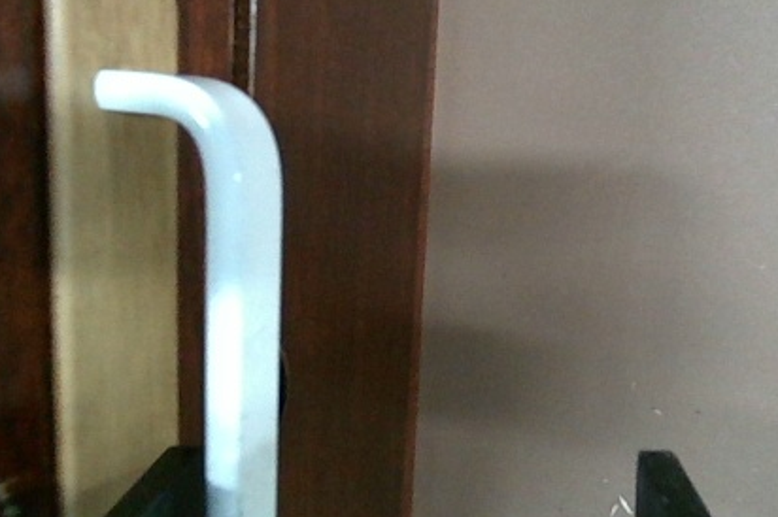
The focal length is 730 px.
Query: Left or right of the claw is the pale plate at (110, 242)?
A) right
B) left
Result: B
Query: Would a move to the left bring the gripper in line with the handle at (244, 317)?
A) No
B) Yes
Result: B
